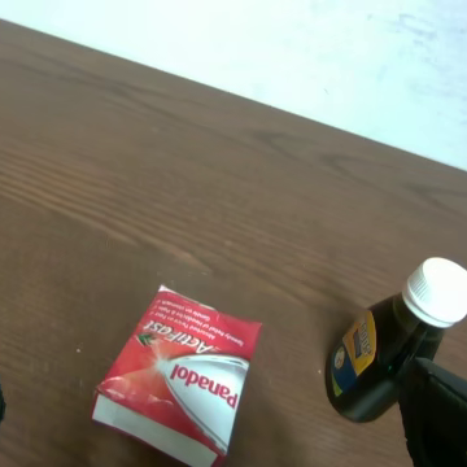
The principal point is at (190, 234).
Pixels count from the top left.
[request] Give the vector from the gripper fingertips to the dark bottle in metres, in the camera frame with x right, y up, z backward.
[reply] 0.108, -0.021, -0.128
